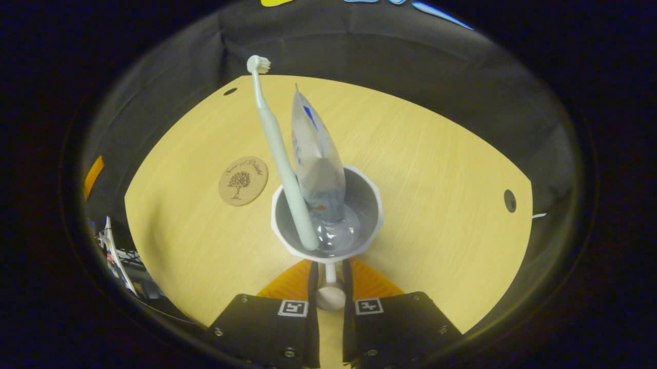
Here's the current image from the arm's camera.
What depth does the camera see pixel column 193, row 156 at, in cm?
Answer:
28.7 cm
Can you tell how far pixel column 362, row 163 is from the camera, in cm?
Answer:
24.6 cm
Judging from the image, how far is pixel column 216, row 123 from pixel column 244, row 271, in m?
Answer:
0.420 m
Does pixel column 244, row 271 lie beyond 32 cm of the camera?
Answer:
nope
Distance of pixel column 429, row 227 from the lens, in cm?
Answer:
18.9 cm
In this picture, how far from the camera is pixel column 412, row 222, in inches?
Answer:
7.7 in
